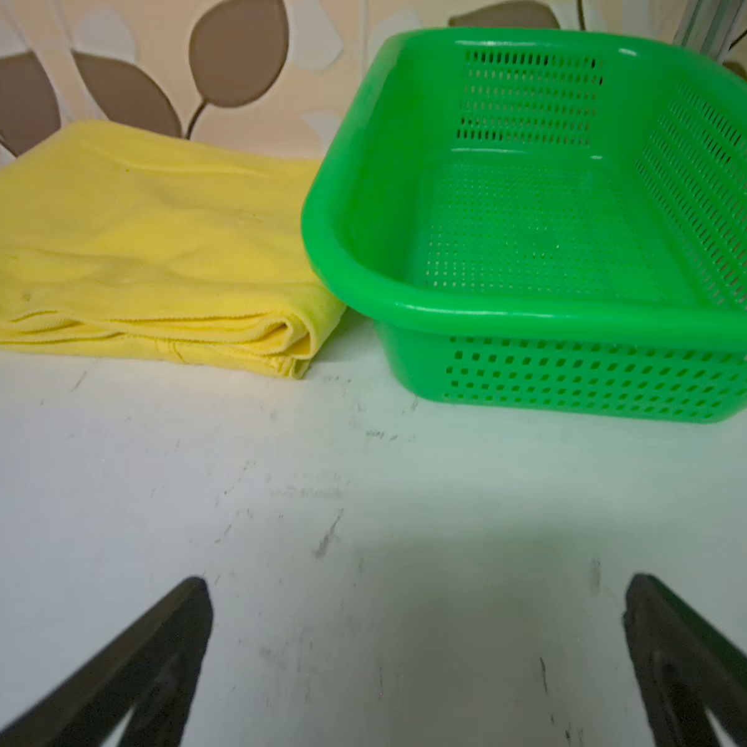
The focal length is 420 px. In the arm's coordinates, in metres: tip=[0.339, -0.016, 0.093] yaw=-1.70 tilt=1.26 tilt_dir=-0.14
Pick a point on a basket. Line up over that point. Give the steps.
Basket: at (596, 237)
Where the gripper would land: (400, 684)
Gap right in the picture ≈ 0.152 m
Gap up in the picture ≈ 0.268 m
Picture right, in the arm's axes = (cos(yaw), sin(yaw)) = (cos(-1.70), sin(-1.70)) = (-0.129, -0.992)
Picture up, in the arm's axes = (-sin(yaw), cos(yaw)) = (0.992, -0.129)
Move = gap right × picture right + gap up × picture up = 0.152 × (-0.129, -0.992) + 0.268 × (0.992, -0.129) = (0.246, -0.185) m
Target = tip + move = (0.339, -0.016) + (0.246, -0.185) = (0.585, -0.201) m
Distance to move = √(0.246² + (-0.185)²) = 0.308 m
Already lined up (within 0.02 m)? 0.308 ≥ 0.02, so no
